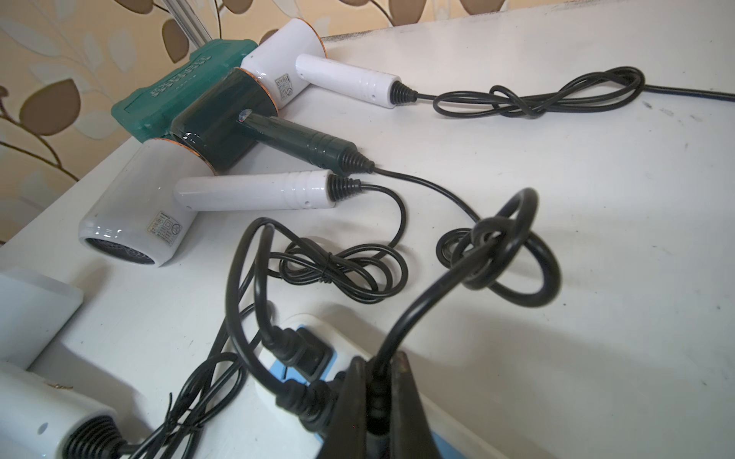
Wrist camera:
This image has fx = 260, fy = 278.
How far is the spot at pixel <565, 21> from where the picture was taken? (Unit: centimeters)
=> Approximately 32 cm
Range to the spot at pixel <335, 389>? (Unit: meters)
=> Approximately 0.12 m
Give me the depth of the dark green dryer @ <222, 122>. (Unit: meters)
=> Approximately 0.30 m
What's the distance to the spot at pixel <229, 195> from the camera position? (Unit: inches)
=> Approximately 10 in
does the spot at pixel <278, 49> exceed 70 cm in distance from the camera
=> Nope
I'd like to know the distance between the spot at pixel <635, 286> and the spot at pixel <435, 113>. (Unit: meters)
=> Approximately 0.22 m
